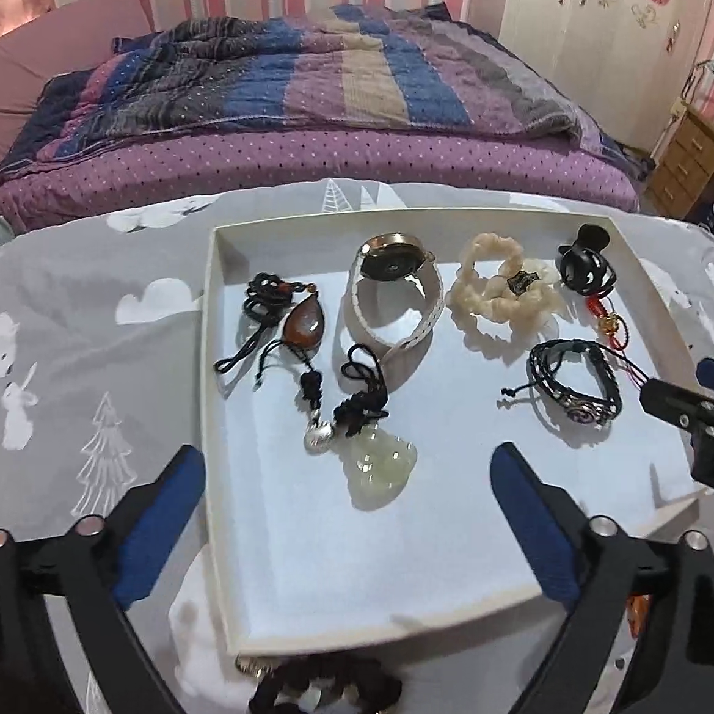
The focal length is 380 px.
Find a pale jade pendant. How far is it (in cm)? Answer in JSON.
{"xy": [380, 463], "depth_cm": 17.8}
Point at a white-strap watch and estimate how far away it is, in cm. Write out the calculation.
Location: (394, 256)
Edges: (370, 239), (422, 341)
Apparent span = √((422 - 370)² + (341 - 239)²) = 114 px
Physical span ≈ 6.6 cm
Distance from the camera = focal length · physical span / apparent span = 380 · 6.6 / 114 = 22.0 cm
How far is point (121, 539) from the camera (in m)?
0.065
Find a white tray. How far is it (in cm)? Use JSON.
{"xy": [313, 573], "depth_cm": 16.1}
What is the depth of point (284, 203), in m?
0.286
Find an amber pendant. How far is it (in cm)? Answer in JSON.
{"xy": [306, 322], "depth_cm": 21.7}
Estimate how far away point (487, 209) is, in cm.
24.5
